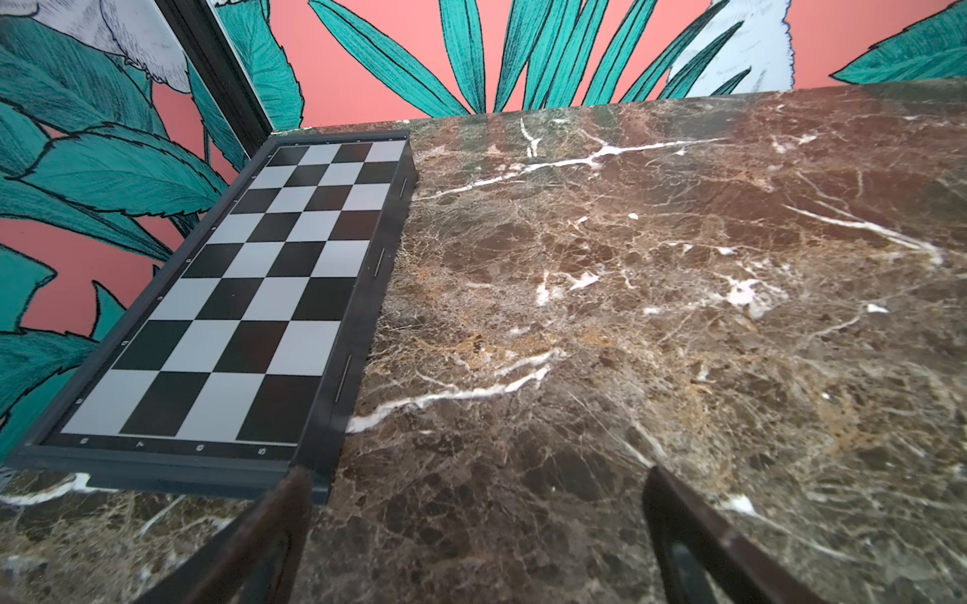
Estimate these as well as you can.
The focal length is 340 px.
How far sideways must you move the gripper to be aligned with the folded black-and-white chessboard seen at <234, 313>? Left: 0.125 metres
Distance the end effector must still advance to come level with the folded black-and-white chessboard seen at <234, 313>? 0.092 metres
